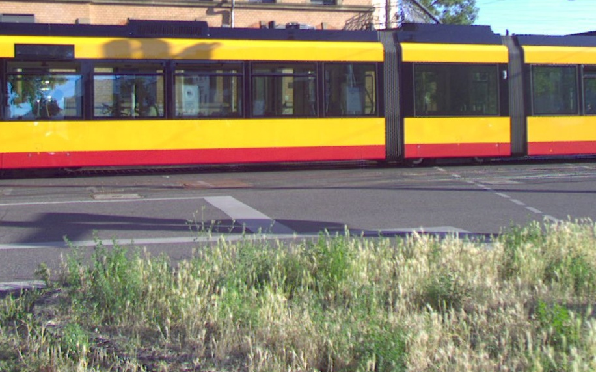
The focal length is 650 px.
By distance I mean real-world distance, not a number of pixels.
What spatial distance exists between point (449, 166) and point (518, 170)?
1.74 m

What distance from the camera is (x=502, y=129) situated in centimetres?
1700

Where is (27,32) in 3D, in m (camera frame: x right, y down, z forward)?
(-5.63, -3.07, 12.68)

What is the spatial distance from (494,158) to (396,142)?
10.00 feet

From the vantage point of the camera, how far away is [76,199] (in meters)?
9.86

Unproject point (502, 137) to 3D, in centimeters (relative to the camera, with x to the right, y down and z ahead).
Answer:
(498, -121, 1704)

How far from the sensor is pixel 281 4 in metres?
22.8

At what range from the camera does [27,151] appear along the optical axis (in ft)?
42.0

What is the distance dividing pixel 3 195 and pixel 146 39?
188 inches

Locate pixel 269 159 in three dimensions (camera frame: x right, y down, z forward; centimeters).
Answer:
(-67, -57, 1480)

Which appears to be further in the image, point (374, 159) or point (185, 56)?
point (374, 159)

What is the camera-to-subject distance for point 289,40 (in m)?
14.8

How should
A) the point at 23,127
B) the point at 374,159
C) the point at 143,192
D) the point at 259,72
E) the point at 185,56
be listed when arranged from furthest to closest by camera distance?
the point at 259,72, the point at 374,159, the point at 185,56, the point at 23,127, the point at 143,192

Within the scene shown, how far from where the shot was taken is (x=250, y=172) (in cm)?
1528

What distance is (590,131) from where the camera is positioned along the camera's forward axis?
18.0m

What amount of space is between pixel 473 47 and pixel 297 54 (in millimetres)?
4586

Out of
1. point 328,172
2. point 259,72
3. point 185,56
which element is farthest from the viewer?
point 259,72

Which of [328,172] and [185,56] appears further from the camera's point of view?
[328,172]

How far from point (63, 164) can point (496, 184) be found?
8454mm

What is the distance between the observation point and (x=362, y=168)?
16.0m

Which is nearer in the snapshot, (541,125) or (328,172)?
(328,172)

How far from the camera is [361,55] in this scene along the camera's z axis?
1546 cm

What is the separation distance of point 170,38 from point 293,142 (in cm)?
364
